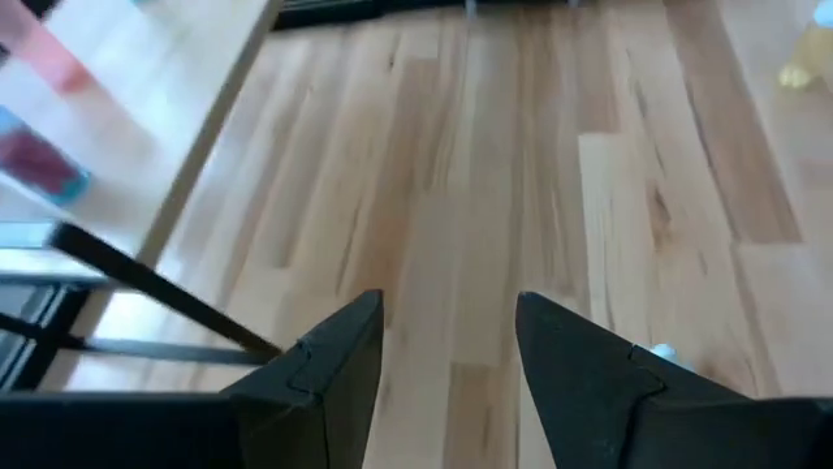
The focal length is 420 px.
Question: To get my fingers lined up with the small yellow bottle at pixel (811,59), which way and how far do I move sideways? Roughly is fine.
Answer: Right by 28 cm

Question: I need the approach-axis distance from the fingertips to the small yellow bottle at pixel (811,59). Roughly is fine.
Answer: 24 cm

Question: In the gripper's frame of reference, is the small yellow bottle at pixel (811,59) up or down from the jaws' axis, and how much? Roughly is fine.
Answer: Up by 7 cm

